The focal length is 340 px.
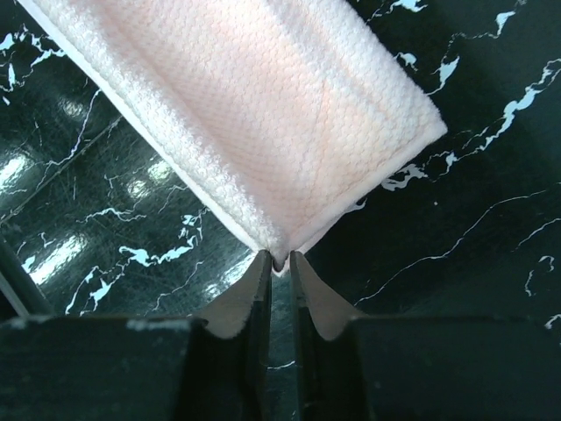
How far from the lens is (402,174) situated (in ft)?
0.601

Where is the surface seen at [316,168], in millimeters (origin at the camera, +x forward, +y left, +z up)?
(173, -16, 23)

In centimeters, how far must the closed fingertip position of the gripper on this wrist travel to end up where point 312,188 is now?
4.4

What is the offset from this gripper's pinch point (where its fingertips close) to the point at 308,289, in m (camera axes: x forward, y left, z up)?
(-0.050, -0.009, -0.002)

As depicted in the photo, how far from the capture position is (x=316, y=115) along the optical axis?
172mm

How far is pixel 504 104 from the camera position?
0.171 metres

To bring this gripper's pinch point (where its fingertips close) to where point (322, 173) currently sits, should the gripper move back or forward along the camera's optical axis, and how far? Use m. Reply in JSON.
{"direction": "forward", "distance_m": 0.024}

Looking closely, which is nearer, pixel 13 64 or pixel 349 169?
pixel 349 169

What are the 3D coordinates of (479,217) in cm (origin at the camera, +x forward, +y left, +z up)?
(17.9, -10.3, -0.1)

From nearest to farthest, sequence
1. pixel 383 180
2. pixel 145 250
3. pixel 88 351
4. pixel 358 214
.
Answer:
pixel 88 351, pixel 383 180, pixel 358 214, pixel 145 250

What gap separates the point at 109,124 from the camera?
0.211m

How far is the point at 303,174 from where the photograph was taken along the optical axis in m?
0.174

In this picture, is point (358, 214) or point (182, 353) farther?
point (358, 214)

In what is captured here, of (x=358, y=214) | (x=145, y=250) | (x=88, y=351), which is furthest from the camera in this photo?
(x=145, y=250)

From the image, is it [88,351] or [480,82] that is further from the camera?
[480,82]

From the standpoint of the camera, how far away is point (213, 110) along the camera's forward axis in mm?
177

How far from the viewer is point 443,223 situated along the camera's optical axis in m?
0.182

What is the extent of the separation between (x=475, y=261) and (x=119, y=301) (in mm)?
215

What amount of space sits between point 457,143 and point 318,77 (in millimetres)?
79

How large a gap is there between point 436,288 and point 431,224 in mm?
35

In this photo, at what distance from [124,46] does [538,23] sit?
20.6cm

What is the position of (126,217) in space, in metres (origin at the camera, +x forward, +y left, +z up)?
(0.215, 0.099, -0.002)

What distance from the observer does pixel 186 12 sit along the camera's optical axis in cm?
18.0

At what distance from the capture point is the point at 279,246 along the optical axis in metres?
0.158

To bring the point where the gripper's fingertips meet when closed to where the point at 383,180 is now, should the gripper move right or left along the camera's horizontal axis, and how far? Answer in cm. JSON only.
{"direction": "right", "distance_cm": 5.1}

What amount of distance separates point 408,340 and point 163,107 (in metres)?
0.166

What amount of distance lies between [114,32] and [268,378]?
0.212 m
